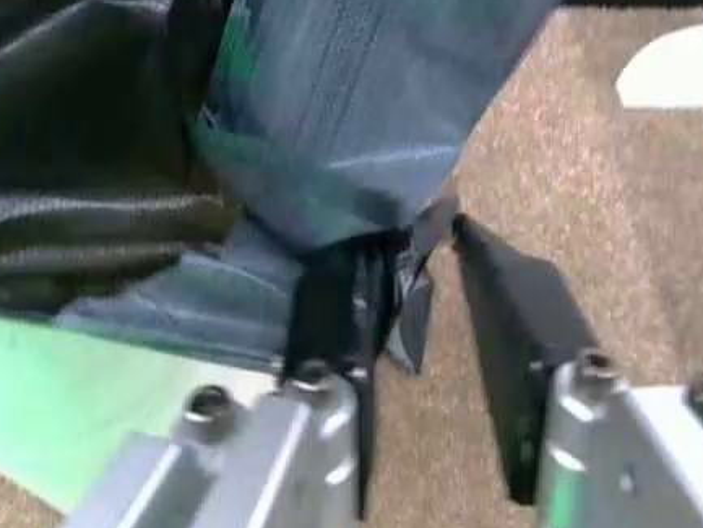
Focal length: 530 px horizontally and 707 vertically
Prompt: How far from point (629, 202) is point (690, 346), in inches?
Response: 4.0 in

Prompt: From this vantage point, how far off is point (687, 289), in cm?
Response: 38.6 cm

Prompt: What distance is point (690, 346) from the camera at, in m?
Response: 0.365 m

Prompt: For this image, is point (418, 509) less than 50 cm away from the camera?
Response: yes

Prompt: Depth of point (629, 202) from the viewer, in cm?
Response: 42.3 cm

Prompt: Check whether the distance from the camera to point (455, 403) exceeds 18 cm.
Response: yes

